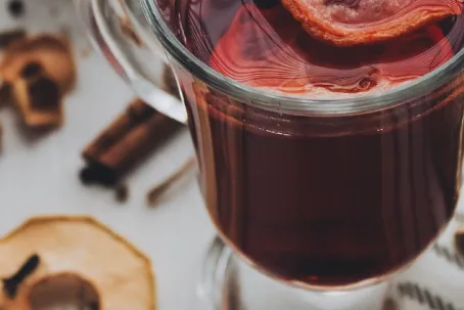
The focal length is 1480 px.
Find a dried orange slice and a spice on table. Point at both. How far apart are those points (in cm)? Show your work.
Dried orange slice: at (320, 61), depth ≈ 30.8 cm
Spice on table: at (126, 143), depth ≈ 40.7 cm
Offset in the image plane ≈ 5.7 cm
Depth offset = 40.7 − 30.8 = 9.9 cm
Straight-line distance = √(offset in the image plane² + depth offset²) = √(5.7² + 9.9²) = 11.4 cm
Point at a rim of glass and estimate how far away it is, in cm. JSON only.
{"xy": [333, 102], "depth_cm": 28.5}
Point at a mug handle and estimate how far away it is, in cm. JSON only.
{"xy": [118, 16], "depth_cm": 36.1}
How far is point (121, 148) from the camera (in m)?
0.41
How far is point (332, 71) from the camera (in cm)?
30.6
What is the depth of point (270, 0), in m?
0.32
